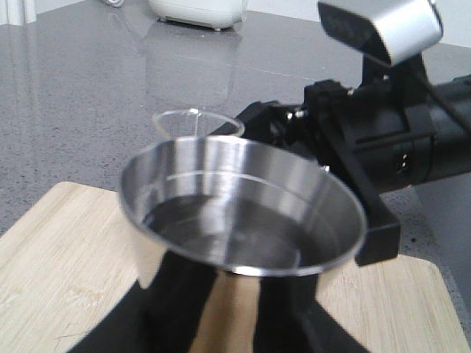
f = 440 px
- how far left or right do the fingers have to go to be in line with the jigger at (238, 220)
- 0.5 centimetres right
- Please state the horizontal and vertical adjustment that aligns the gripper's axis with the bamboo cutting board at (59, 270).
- 8.8 centimetres left / 6.7 centimetres down
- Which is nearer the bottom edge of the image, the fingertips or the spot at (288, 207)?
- the fingertips
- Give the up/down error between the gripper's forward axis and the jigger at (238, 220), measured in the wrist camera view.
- 2.4 centimetres up
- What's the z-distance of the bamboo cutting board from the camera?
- 25.1 centimetres
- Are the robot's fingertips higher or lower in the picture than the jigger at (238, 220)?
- lower
